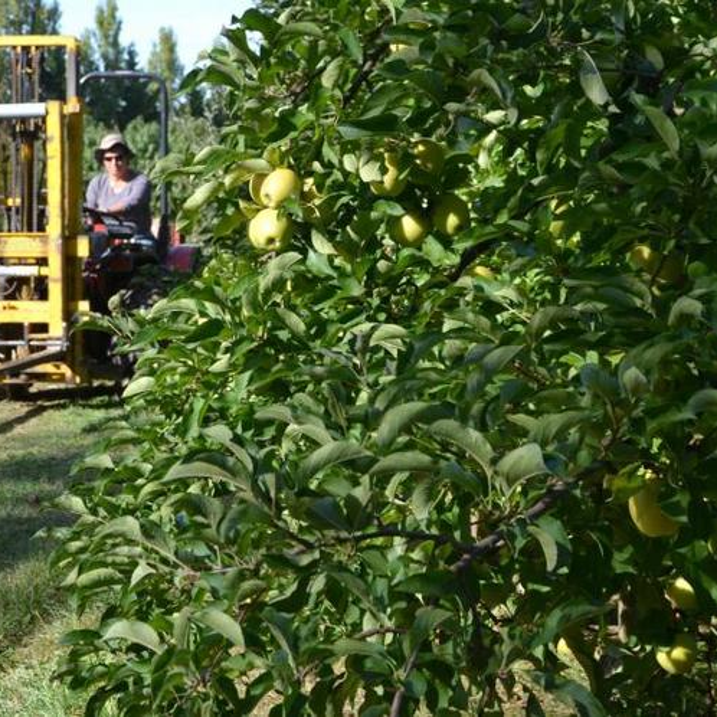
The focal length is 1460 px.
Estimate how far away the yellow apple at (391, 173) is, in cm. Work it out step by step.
Endpoints: (387, 152), (387, 195)
True size ≈ 5.8 cm
Size in the image = 195 − 152 = 43 px
Distance from the camera = focal length × true size / size in the image = 1460 × 5.8 / 43 = 196.9 cm
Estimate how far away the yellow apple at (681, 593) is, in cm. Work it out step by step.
Endpoints: (681, 576), (681, 610)
True size ≈ 4.7 cm
Size in the image = 610 − 576 = 34 px
Distance from the camera = focal length × true size / size in the image = 1460 × 4.7 / 34 = 201.8 cm
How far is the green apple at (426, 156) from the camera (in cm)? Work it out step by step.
Endpoints: (427, 139), (428, 172)
True size ≈ 4.5 cm
Size in the image = √((428 − 427)² + (172 − 139)²) = 33 px
Distance from the camera = focal length × true size / size in the image = 1460 × 4.5 / 33 = 199.1 cm
